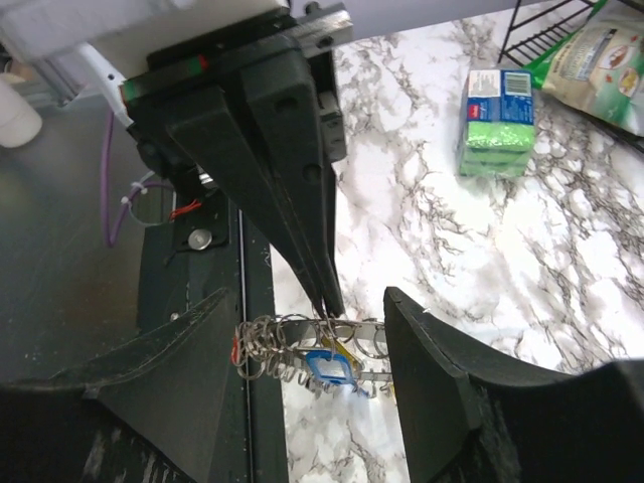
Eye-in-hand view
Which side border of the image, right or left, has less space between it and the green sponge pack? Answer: Right
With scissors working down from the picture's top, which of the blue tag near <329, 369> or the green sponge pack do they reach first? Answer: The green sponge pack
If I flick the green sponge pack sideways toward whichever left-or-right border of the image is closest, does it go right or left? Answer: Right
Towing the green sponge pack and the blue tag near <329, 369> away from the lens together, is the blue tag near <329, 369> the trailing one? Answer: Yes
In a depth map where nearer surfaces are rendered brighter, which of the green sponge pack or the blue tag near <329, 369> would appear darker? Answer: The green sponge pack
